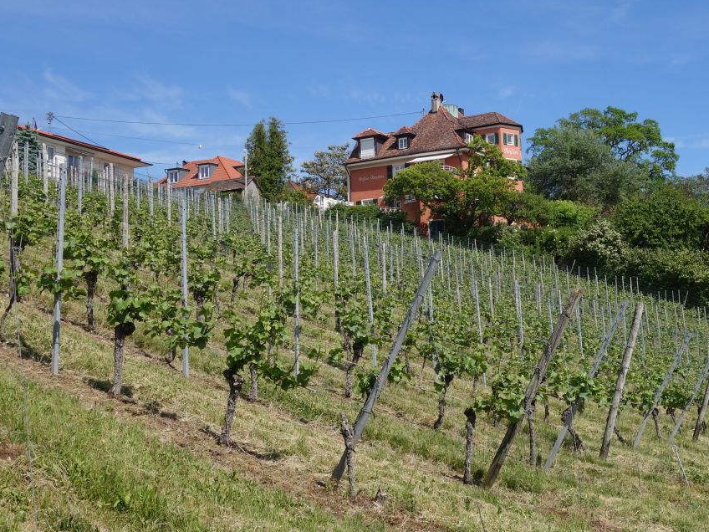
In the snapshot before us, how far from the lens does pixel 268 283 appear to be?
20.6 metres

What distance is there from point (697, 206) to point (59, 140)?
44504mm

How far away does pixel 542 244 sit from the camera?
4897 centimetres

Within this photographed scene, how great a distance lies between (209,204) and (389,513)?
3127 centimetres

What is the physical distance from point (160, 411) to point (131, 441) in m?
2.24

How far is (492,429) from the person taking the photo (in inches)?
658

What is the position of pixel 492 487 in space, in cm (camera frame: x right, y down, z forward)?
(218, 351, 1184)

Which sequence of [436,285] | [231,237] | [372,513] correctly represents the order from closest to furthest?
[372,513]
[231,237]
[436,285]

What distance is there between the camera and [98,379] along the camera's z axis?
11.7 metres

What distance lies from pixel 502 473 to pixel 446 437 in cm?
217

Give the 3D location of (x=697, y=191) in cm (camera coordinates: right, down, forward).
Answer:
(3195, -690, 7011)

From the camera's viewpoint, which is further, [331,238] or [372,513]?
[331,238]

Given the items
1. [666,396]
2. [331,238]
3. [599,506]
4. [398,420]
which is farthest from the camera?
[331,238]

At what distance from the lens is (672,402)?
20.9 meters

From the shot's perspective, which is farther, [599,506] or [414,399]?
[414,399]

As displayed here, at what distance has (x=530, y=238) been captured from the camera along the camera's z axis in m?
49.3

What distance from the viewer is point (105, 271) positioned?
55.4ft

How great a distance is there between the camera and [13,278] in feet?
36.5

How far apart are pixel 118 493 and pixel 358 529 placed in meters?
2.72

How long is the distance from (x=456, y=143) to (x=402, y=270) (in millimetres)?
25089

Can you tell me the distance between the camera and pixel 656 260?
46221mm

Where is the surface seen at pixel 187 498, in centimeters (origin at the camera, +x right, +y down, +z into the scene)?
(-175, 244, 772)
